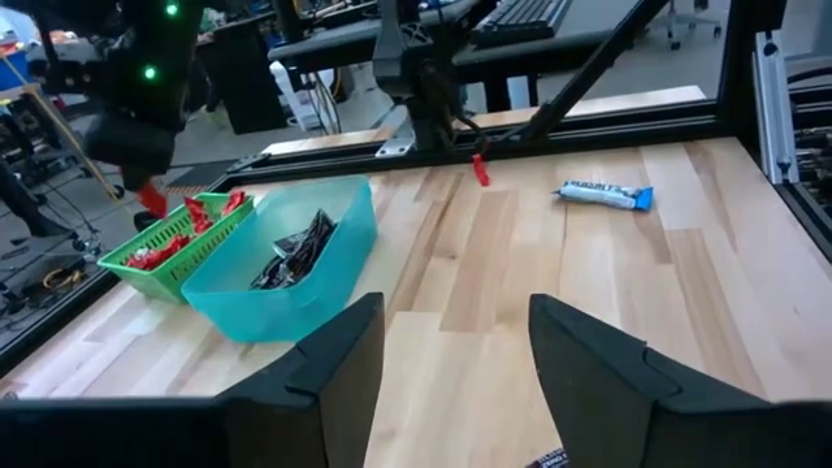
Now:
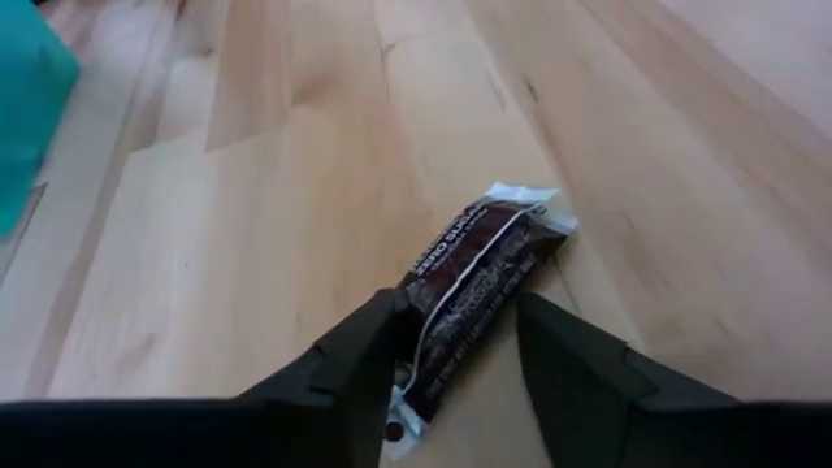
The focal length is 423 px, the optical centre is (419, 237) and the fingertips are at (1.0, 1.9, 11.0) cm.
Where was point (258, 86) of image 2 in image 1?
[477, 297]
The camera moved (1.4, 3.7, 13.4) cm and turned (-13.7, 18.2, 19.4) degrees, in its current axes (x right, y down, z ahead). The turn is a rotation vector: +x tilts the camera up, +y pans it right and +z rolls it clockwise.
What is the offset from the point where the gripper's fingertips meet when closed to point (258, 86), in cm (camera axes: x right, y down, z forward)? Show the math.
Same point in image 1: (477, 297)
Lens distortion: small
With the camera's turn undone = (477, 297) rotated by (13.7, -18.2, -19.4) degrees = (343, 197)
Shift in y = 197 - 86 = 111 px
Pixels from centre = 197 - 237 = -40 px
Depth = (focal length * move down - pixels from centre * move ahead) / shift = (423 * 3.7 - (-40) * 13.4) / 111 = (1565.1 - (-536)) / 111 = 2101.1 / 111 = 18.9 cm
Right of the camera = (x - centre x) * depth / focal length = (258 - 419) * 18.9 / 423 = -7.2 cm
Down from the camera = (y - centre y) * depth / focal length = (86 - 237) * 18.9 / 423 = -6.7 cm
From the fingertips = (right, down, depth) - fingertips = (-7.2, -6.7, 18.9) - (1.0, 1.9, 11.0) = (-8.2, -8.6, 7.9) cm
Would the fingertips close on that exact spot? no
